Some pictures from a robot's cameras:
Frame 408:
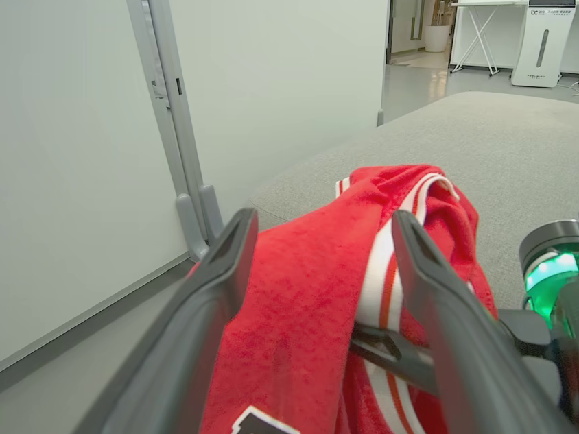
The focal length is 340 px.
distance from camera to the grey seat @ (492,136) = 67.8 cm.
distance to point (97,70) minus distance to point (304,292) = 49.1 cm.
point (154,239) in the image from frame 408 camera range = 81.1 cm.
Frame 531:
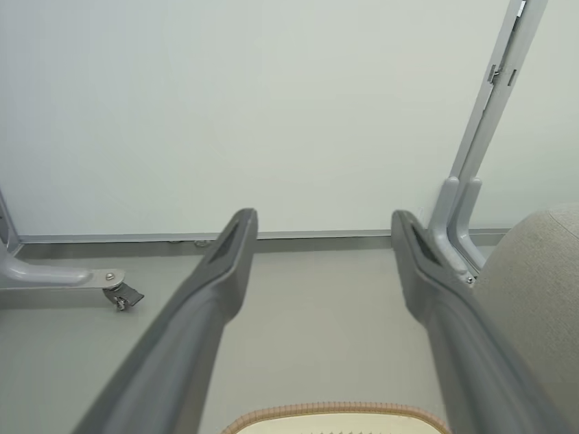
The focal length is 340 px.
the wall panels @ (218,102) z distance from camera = 61.1 cm.
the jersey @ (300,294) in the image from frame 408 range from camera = 12.1 cm.
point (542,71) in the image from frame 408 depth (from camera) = 272.4 cm.
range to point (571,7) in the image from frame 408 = 240.4 cm.
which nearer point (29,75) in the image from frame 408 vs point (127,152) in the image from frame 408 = Point (29,75) in the image from frame 408.
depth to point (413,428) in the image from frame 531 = 40.6 cm.
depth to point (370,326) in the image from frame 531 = 68.5 cm.
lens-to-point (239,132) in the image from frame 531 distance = 64.8 cm.
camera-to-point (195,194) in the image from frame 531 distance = 71.0 cm.
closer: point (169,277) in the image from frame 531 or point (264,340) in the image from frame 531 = Point (264,340) in the image from frame 531.
